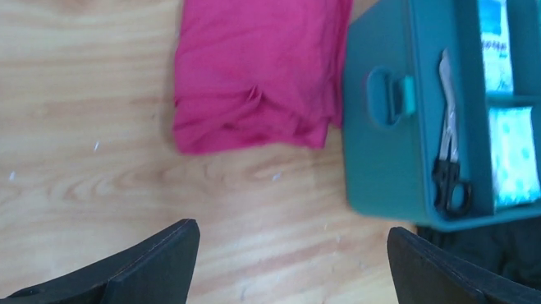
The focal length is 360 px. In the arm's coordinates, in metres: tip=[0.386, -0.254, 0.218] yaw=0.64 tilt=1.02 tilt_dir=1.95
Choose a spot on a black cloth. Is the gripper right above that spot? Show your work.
Black cloth: at (520, 248)
Going straight down, the gripper lands at: (211, 223)
Error right in the picture ≈ 0.369 m
Error up in the picture ≈ -0.027 m
Picture right, in the arm's axes = (cos(yaw), sin(yaw)) = (cos(0.64), sin(0.64)) = (0.802, 0.597)
Picture up, in the arm's axes = (-sin(yaw), cos(yaw)) = (-0.597, 0.802)
Move = error right × picture right + error up × picture up = 0.369 × (0.802, 0.597) + (-0.027) × (-0.597, 0.802) = (0.312, 0.199) m
New position = tip + move = (0.386, -0.254) + (0.312, 0.199) = (0.698, -0.055) m
Distance to move = √(0.312² + 0.199²) = 0.370 m
Lined up (within 0.02 m)? 0.370 ≥ 0.02, so no
